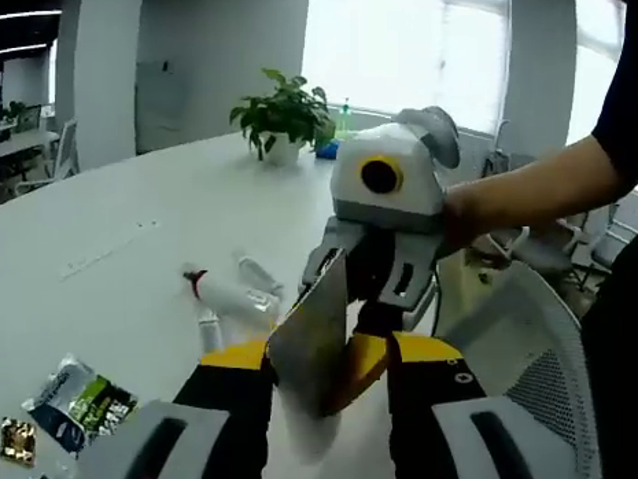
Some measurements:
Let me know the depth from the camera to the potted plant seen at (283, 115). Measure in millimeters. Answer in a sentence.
Measured from the camera, the potted plant seen at (283, 115) is 934 millimeters away.
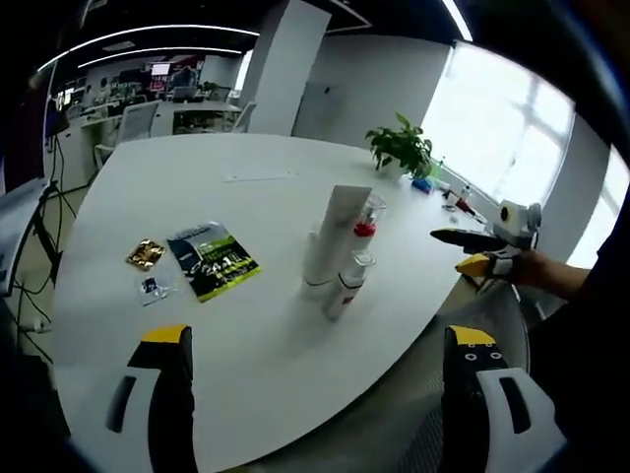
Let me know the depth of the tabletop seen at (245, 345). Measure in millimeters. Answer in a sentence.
Measured from the camera, the tabletop seen at (245, 345) is 228 millimeters away.
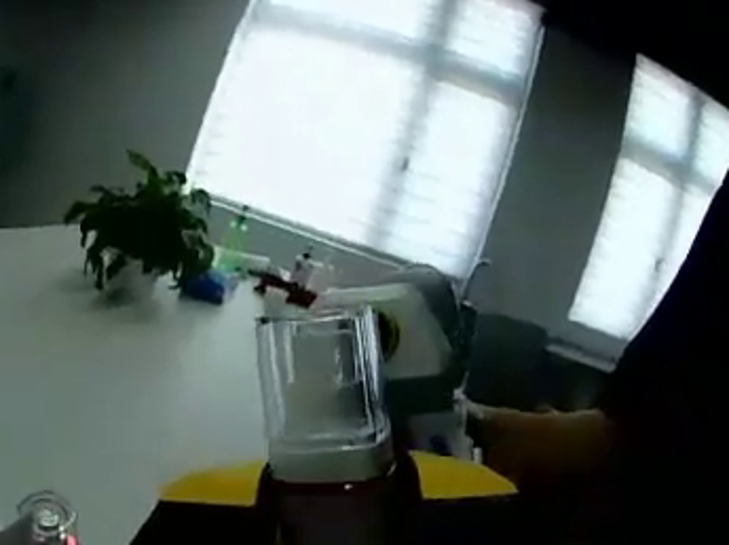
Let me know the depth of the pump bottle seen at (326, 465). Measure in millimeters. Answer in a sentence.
Measured from the camera, the pump bottle seen at (326, 465) is 101 millimeters away.
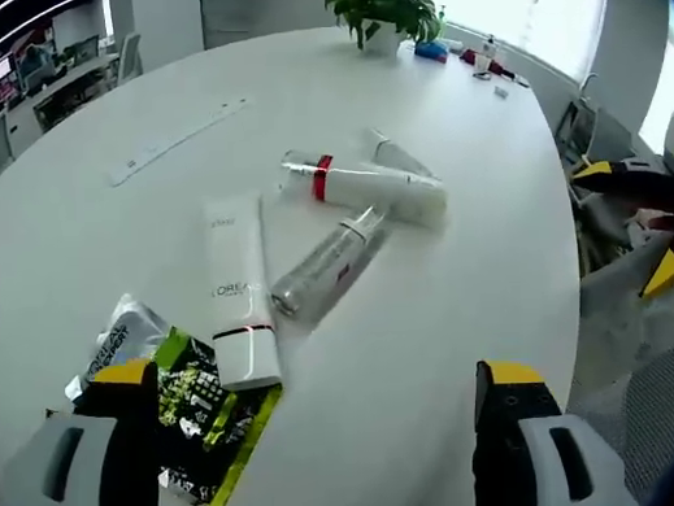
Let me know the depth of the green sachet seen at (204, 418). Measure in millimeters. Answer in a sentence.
Measured from the camera, the green sachet seen at (204, 418) is 147 millimeters away.
